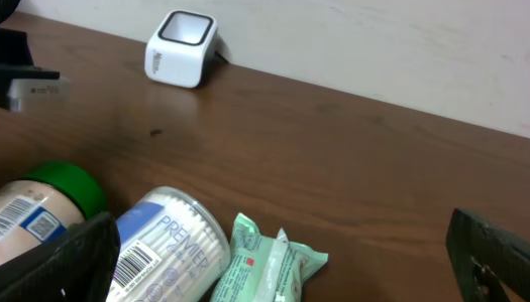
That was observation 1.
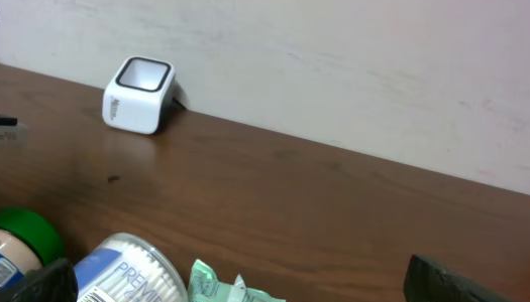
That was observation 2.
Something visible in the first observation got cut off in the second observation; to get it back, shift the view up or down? down
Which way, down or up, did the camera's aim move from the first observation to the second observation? up
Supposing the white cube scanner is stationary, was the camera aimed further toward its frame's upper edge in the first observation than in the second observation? no
